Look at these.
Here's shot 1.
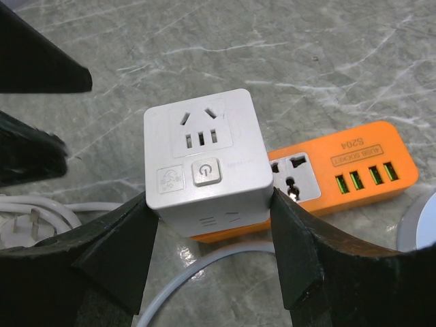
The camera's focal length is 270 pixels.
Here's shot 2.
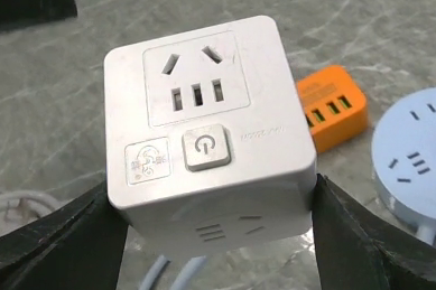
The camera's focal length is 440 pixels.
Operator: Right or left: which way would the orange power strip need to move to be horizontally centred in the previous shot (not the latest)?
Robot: left
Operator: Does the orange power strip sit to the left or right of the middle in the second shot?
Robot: right
